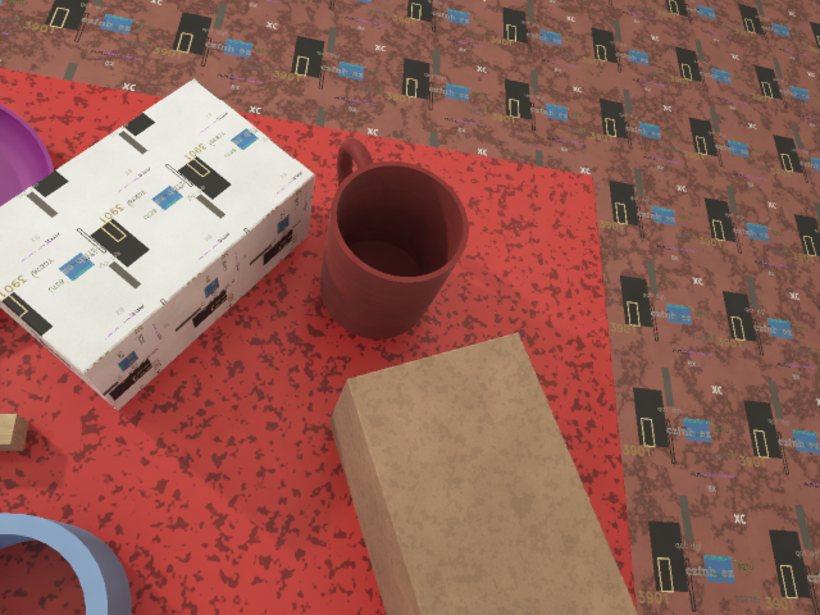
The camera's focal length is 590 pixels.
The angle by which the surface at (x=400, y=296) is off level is 90°.
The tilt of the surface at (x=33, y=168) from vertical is 58°.
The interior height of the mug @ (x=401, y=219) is 80 millimeters.
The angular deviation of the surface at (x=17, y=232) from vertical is 90°.
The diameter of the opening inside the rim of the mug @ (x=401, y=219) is 67 millimeters.
